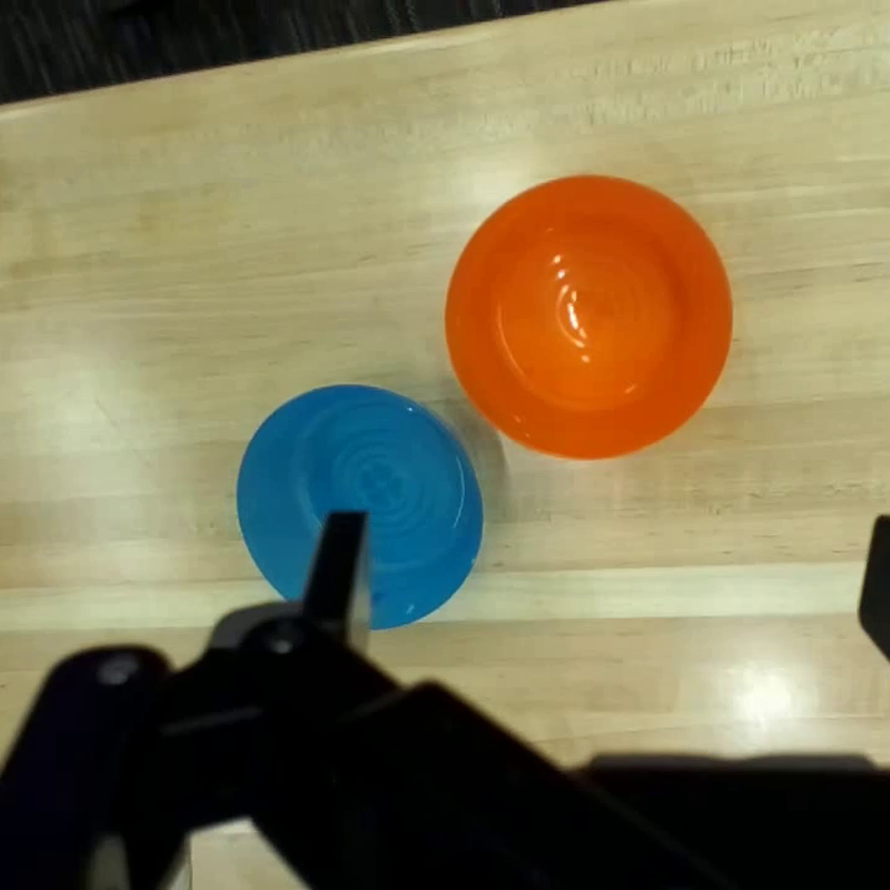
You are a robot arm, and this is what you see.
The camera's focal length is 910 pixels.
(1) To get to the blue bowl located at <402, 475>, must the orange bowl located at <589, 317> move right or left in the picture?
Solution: Left
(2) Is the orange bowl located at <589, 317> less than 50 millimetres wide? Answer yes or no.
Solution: No
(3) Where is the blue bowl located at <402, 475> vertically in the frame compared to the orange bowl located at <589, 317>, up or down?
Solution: Down
